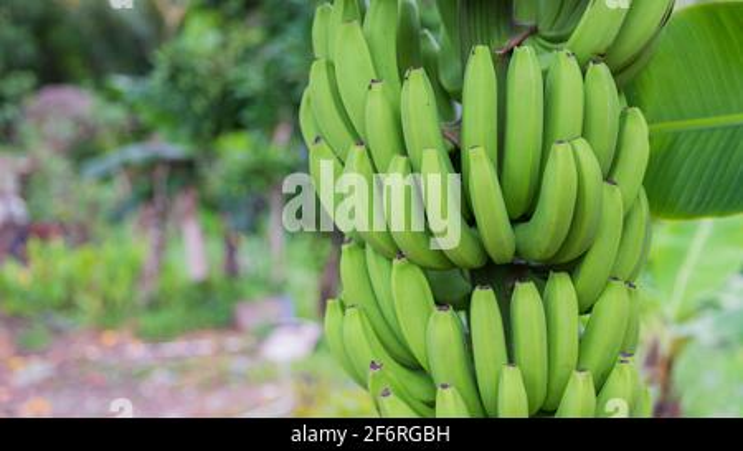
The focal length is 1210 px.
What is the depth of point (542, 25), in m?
1.134
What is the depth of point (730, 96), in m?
1.318
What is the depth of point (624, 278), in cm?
113.8
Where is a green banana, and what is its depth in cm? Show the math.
Pixel: (522, 131)
Edge pixels: (519, 217), (527, 47)
Size in the image = √((527 - 519)² + (217 - 47)²) = 170 px
Real size ≈ 15.0 cm
Depth = focal length · real size / size in the image = 1210 · 15.0 / 170 = 106.8 cm
